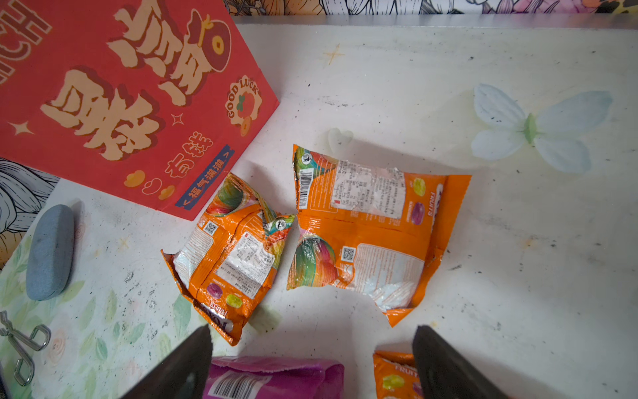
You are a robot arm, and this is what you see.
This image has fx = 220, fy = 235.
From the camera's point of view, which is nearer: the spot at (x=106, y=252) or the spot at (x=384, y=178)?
For the spot at (x=106, y=252) versus the spot at (x=384, y=178), closer to the camera is the spot at (x=384, y=178).
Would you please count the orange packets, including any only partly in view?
There are three orange packets.
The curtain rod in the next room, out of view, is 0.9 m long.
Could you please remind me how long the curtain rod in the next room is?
0.9 m
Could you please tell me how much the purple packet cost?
I can't tell from the photo.
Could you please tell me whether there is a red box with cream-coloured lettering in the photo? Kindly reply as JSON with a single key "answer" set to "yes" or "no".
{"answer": "yes"}
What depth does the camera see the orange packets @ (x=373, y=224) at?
In this image, the depth of the orange packets @ (x=373, y=224) is roughly 0.189 m.
